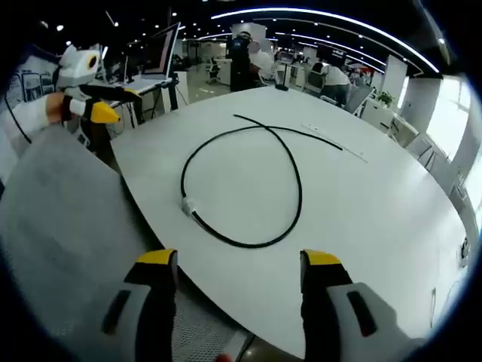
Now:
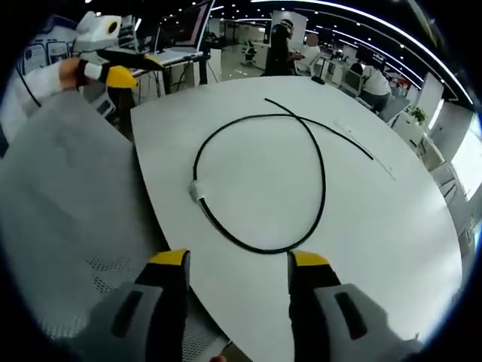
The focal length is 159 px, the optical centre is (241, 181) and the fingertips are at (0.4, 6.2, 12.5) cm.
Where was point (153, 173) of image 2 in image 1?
[145, 198]
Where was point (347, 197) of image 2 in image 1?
[322, 188]
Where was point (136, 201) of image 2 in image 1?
[134, 226]
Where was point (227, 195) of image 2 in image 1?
[215, 205]
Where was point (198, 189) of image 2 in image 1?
[189, 204]
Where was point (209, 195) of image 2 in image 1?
[200, 208]
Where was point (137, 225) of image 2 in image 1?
[137, 247]
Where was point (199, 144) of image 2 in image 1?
[182, 165]
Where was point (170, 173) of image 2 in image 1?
[160, 195]
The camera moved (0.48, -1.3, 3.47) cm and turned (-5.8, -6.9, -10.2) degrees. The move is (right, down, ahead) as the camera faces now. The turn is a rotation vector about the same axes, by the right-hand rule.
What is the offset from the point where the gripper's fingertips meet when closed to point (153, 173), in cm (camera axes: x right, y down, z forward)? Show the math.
Match in image 1: (145, 198)
Lens distortion: too large to triangulate
Estimated depth ≈ 26.9 cm
Right of the camera ≈ -16.7 cm
Down from the camera ≈ -1.4 cm
From the fingertips = (right, down, depth) − fingertips = (-16.7, -1.4, 26.9) − (0.4, 6.2, 12.5) = (-17.1, -7.6, 14.4) cm
Is that point where the fingertips would close? no
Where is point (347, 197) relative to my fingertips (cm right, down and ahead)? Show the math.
Match in image 1: (322, 188)
Lens distortion: too large to triangulate
Estimated depth ≈ 26.8 cm
Right of the camera ≈ 21.5 cm
Down from the camera ≈ 3.2 cm
From the fingertips = (right, down, depth) − fingertips = (21.5, 3.2, 26.8) − (0.4, 6.2, 12.5) = (21.1, -3.0, 14.3) cm
Is that point where the fingertips would close? no
